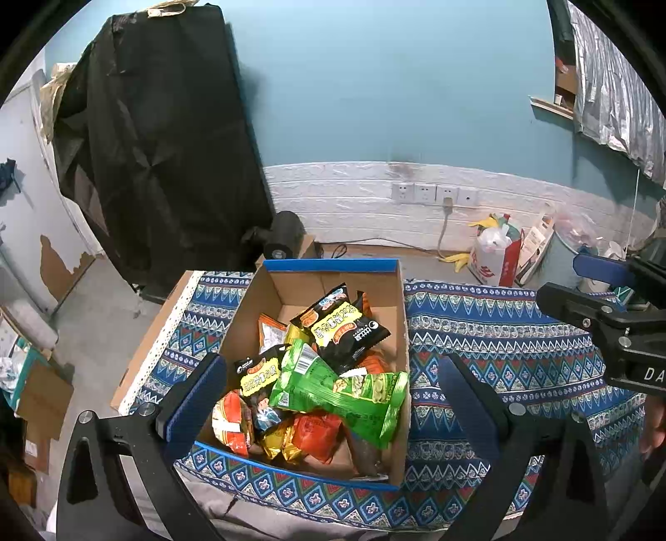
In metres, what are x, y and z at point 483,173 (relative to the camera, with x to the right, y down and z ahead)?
(0.549, -0.387, 0.743)

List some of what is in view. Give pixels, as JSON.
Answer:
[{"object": "cardboard box", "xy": [399, 333]}]

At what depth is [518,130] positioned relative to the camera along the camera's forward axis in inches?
23.01

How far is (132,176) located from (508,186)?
47.45 inches

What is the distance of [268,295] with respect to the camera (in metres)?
0.435

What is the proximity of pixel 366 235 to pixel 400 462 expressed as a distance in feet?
3.145

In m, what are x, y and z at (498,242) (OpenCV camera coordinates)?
(0.545, -0.125, 0.702)

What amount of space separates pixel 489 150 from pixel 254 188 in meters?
0.877

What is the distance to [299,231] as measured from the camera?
41.69 inches

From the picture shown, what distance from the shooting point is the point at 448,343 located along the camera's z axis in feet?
1.208

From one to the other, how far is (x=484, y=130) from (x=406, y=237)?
0.548 m

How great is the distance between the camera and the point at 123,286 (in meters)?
1.223

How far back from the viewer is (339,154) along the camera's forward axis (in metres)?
0.843

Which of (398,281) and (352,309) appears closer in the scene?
(352,309)

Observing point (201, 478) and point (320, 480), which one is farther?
point (201, 478)

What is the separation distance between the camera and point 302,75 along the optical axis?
0.644 metres

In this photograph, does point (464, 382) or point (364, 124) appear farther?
point (364, 124)

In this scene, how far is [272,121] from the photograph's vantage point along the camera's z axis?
784 millimetres
